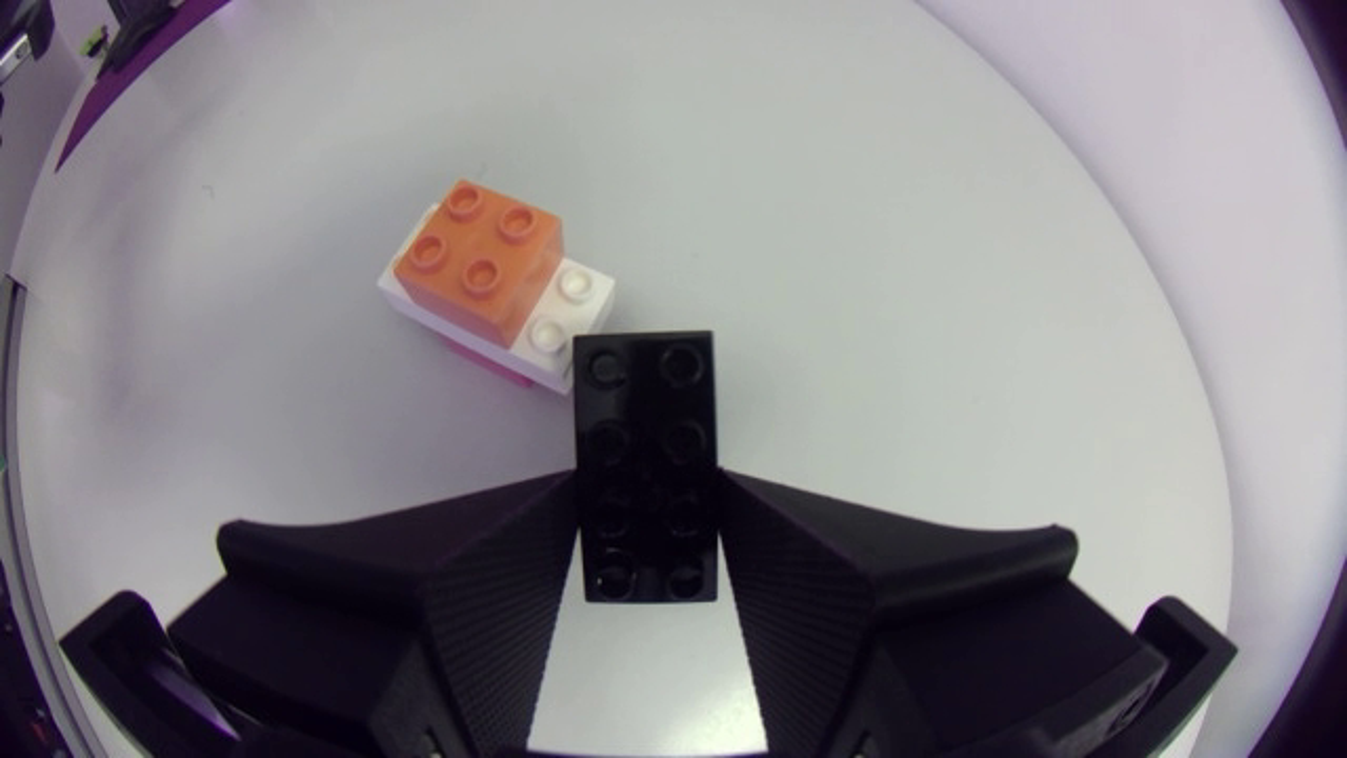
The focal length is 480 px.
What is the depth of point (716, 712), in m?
0.125
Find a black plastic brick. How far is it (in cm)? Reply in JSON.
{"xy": [649, 468], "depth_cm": 9.7}
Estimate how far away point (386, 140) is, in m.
0.185
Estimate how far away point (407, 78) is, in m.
0.200
